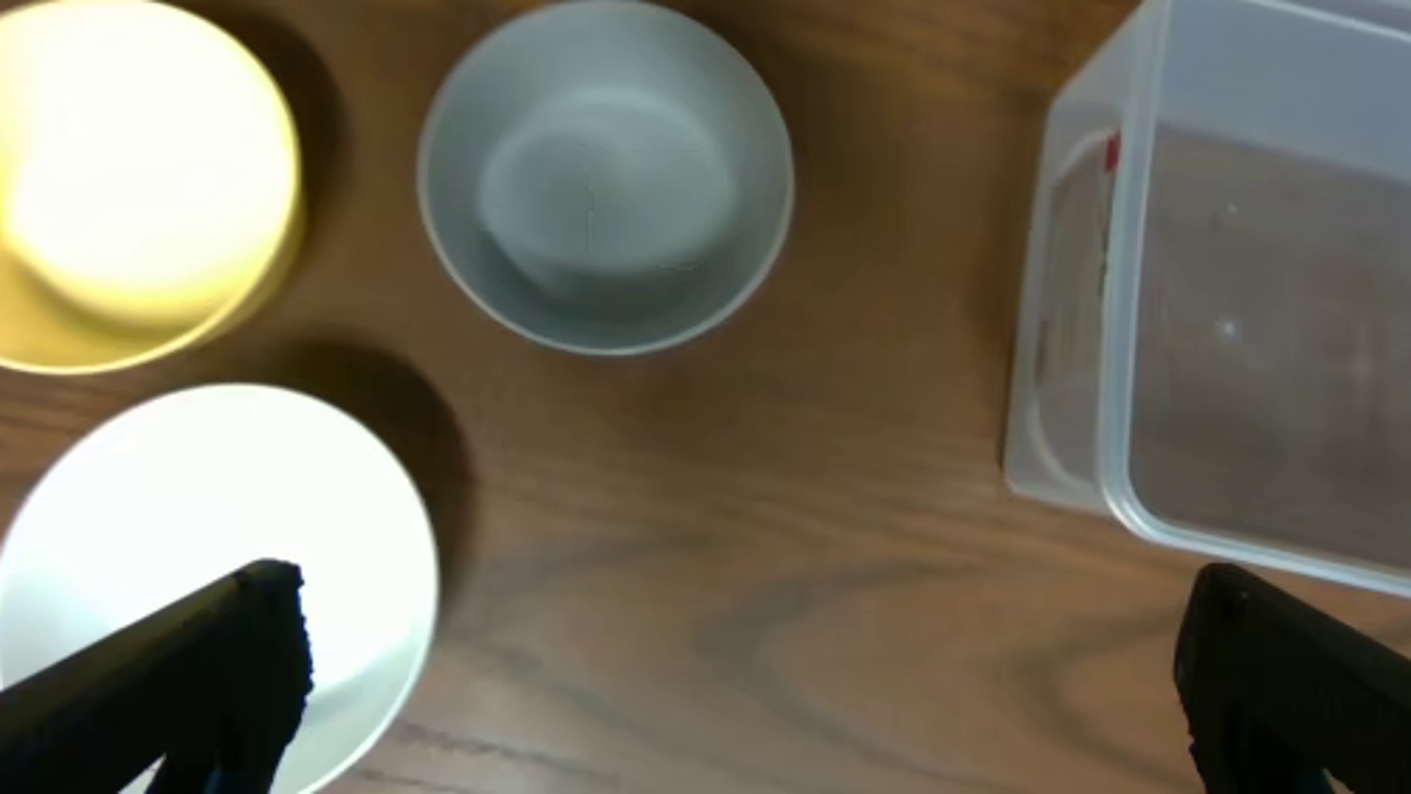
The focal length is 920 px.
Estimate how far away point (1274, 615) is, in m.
0.08
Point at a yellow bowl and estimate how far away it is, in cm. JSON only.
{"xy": [83, 206], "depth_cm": 31.6}
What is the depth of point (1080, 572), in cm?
33.7
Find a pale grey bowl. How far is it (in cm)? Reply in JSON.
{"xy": [606, 147], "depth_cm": 34.3}
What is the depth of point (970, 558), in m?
0.33
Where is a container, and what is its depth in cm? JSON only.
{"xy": [1322, 370], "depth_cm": 36.4}
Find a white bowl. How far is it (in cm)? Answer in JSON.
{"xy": [232, 474], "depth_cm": 30.0}
